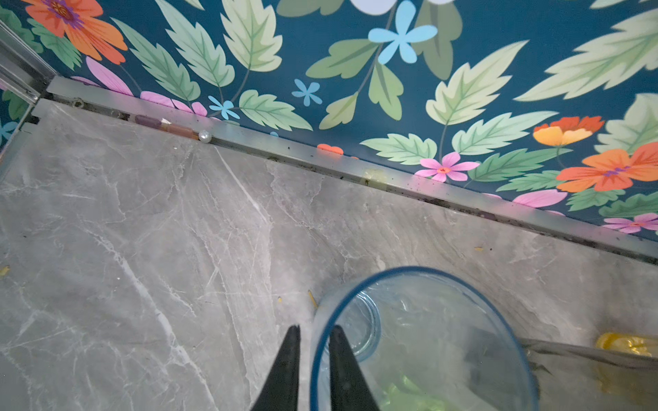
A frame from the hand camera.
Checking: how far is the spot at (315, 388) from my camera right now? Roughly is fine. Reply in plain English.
That's 183 mm.
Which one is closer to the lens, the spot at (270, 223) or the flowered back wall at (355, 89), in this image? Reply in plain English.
The flowered back wall at (355, 89), by the look of it.
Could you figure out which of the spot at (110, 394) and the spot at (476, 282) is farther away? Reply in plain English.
The spot at (476, 282) lies farther out.
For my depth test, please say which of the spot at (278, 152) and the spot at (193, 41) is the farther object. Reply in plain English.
My answer is the spot at (278, 152).
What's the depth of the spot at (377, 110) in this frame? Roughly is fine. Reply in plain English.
It's about 208 mm away.
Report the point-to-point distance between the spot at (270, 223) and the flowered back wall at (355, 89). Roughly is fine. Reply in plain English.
Close to 140 mm.
